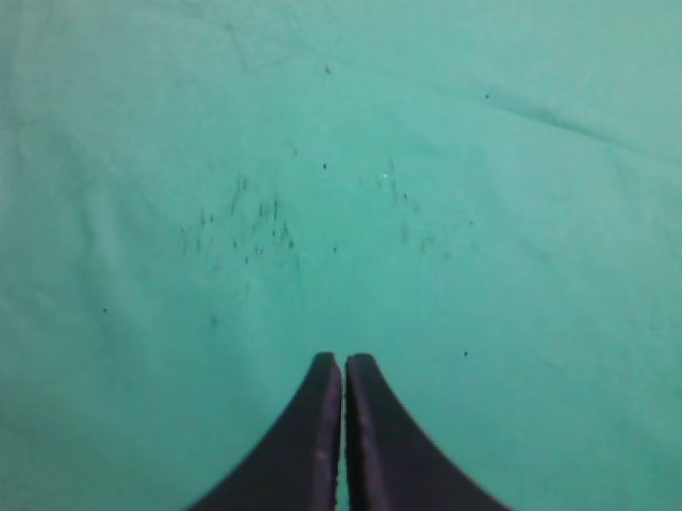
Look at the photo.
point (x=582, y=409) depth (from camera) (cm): 24.1
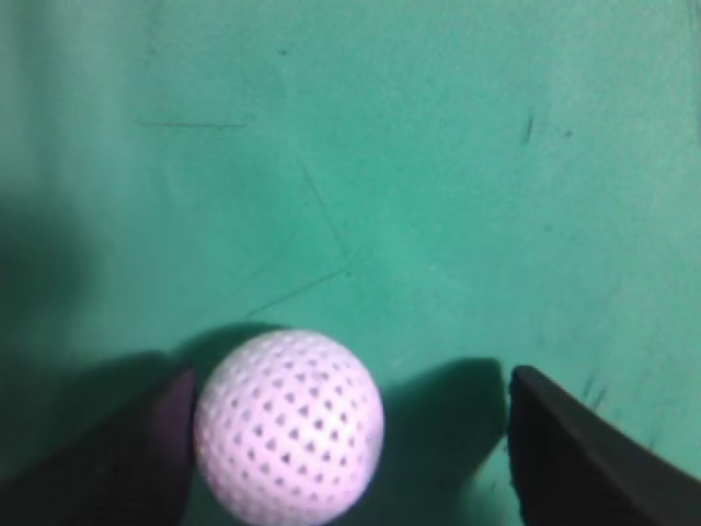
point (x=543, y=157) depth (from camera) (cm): 12.8
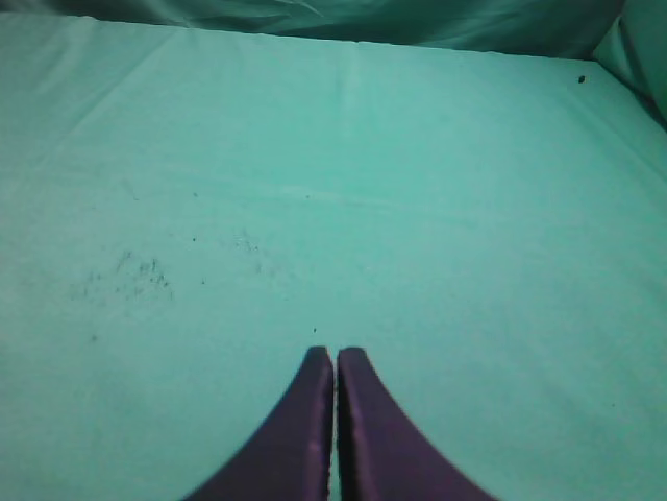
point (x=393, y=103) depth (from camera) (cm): 53.3
